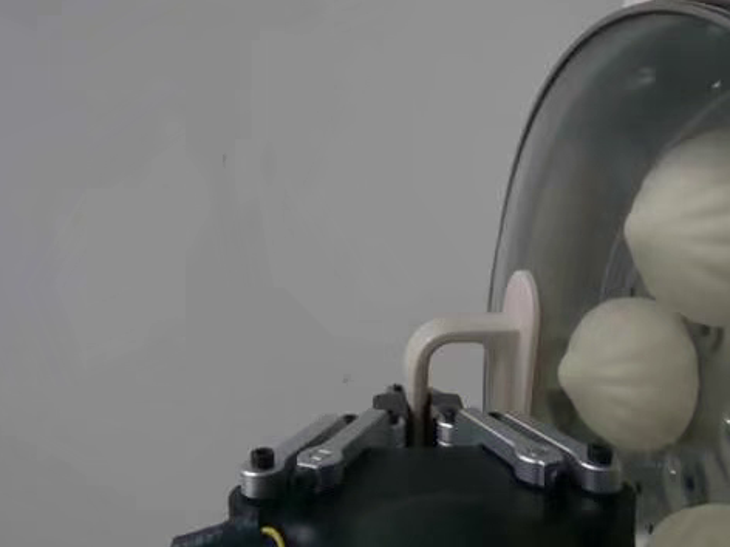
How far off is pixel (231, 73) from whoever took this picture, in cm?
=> 51.9 centimetres.
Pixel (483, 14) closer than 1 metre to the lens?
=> Yep.
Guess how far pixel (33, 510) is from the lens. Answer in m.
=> 0.543 metres.
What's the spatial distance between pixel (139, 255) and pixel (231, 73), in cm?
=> 20.8 centimetres.
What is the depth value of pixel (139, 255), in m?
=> 0.534 metres.
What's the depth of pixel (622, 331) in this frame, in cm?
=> 24.2 centimetres.
